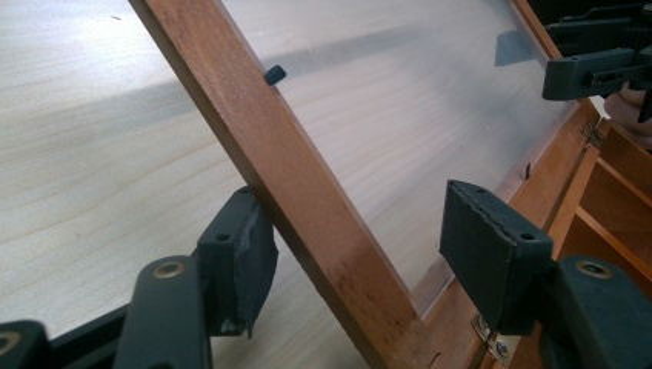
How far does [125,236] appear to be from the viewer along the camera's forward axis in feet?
0.415

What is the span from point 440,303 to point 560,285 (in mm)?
34

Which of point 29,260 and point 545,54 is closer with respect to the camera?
point 29,260

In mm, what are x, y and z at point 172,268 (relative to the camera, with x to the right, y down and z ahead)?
(-31, 17, 67)

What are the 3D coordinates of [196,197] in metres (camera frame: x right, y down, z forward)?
(-0.057, 0.006, 0.146)

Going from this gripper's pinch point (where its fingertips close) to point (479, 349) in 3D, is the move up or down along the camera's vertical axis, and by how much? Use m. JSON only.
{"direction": "down", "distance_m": 0.034}

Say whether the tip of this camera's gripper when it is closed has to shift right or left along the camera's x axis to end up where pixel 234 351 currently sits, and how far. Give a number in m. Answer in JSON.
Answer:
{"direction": "left", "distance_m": 0.042}

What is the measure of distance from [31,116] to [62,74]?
0.028m

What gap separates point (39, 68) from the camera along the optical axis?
0.153 meters

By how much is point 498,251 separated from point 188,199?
0.121 meters

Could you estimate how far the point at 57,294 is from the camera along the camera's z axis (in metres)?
0.109

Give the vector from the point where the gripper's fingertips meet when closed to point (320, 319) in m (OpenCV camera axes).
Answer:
(-0.012, 0.048, 0.023)

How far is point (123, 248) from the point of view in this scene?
0.406 ft

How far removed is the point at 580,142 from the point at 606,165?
0.062ft

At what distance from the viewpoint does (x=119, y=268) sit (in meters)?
0.120

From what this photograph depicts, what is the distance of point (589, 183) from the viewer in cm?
19.7

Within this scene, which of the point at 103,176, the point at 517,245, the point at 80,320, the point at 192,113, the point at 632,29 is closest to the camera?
the point at 517,245

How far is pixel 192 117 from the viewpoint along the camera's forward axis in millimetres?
169

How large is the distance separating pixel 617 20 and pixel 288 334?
11.65 inches

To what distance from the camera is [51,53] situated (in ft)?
0.524

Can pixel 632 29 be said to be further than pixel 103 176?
Yes

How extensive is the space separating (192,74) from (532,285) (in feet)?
0.296

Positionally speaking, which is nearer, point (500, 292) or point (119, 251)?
point (500, 292)

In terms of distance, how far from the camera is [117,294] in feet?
0.378

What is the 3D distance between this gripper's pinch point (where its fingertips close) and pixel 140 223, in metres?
0.085

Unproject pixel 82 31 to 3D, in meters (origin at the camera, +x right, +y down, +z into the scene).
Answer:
(-0.128, -0.081, 0.174)

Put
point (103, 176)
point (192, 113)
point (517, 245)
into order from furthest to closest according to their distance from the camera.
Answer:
point (192, 113) → point (103, 176) → point (517, 245)
